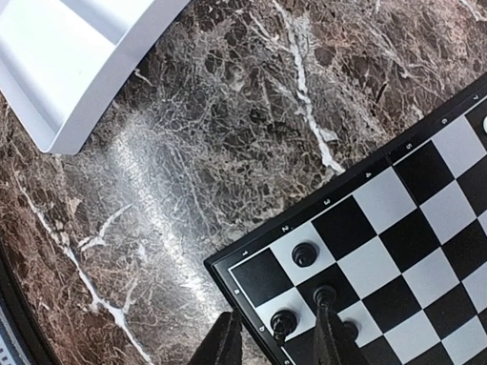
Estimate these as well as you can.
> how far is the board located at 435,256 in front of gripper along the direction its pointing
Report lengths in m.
It's 0.085 m.
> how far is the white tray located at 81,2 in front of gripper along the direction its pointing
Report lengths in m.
It's 0.243 m.
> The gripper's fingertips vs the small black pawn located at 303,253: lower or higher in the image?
The gripper's fingertips are lower in the image.
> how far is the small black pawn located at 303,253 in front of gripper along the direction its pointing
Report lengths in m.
It's 0.091 m.
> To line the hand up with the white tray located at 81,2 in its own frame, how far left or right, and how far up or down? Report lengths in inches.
To center the white tray located at 81,2 on the tool axis, the gripper moves 7.8 in to the left and 4.6 in up.
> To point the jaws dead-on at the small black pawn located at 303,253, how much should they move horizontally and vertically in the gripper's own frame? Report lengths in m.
It's 0.016 m to the right and 0.051 m down in the gripper's frame.
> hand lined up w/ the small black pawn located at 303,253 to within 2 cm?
Nope.
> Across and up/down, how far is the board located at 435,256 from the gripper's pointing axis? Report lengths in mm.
Aligning the claw with the board located at 435,256 in the gripper's own frame takes 104 mm to the right and 53 mm down.
